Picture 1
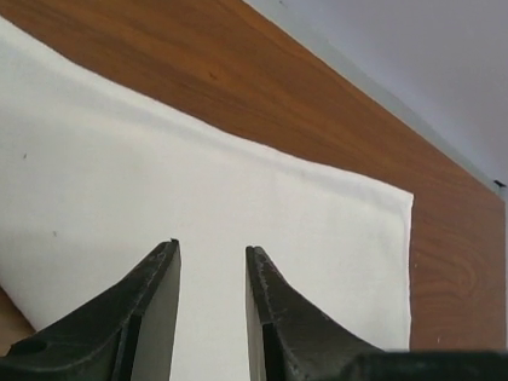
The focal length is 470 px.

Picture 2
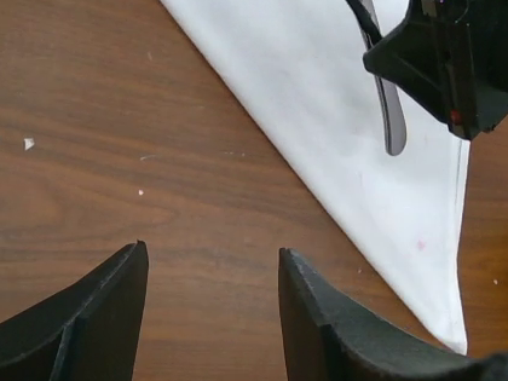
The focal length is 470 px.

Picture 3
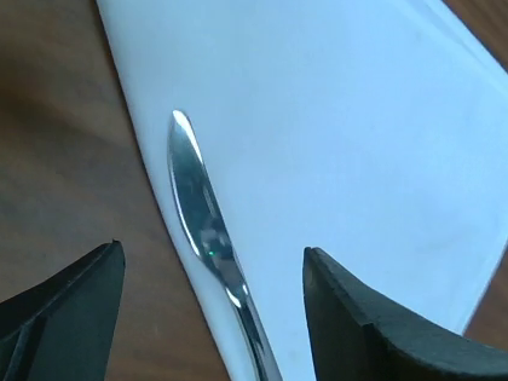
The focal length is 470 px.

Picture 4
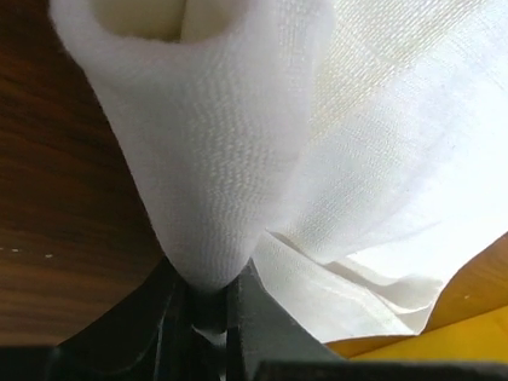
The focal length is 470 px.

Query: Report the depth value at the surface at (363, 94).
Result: ~12.5cm
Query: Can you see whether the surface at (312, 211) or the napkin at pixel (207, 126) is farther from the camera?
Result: The surface at (312, 211)
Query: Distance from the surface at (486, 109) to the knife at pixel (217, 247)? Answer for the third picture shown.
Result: ~22.4cm
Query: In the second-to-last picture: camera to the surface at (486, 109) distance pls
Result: ~34.3cm
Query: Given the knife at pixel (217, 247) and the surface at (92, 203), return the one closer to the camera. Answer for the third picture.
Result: The surface at (92, 203)
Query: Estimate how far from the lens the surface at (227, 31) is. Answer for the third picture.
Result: ~22.3cm
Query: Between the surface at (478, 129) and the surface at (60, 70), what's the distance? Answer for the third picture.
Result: ~28.8cm
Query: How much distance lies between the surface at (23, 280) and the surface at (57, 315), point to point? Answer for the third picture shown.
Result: ~14.0cm
